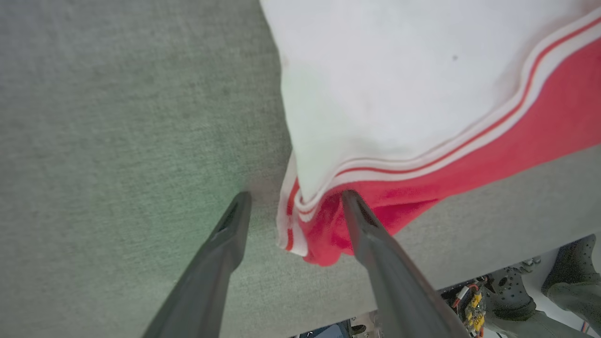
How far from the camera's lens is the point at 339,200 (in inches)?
4.03

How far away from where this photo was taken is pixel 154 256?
0.107m

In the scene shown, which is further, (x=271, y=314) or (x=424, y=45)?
(x=271, y=314)

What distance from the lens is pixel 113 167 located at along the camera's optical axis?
9.1cm

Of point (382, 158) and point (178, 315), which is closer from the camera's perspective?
point (178, 315)

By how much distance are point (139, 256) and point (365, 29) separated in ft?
0.453

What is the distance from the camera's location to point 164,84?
0.279ft

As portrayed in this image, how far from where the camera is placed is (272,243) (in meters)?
0.117

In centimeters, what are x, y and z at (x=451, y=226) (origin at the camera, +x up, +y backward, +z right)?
(-4.0, -13.5, 9.2)

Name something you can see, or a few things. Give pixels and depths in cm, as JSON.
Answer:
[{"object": "garment", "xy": [319, 234], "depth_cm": 10.7}]

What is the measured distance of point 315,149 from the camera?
9.4 cm

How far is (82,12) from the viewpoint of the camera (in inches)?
2.99

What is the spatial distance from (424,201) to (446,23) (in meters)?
0.079

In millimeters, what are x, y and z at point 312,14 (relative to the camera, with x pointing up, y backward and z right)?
(52, -81, 5)

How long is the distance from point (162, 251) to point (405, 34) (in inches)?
5.55

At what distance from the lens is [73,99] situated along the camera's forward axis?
0.270 feet

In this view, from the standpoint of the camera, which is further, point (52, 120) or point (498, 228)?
point (498, 228)

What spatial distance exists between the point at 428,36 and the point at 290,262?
124mm
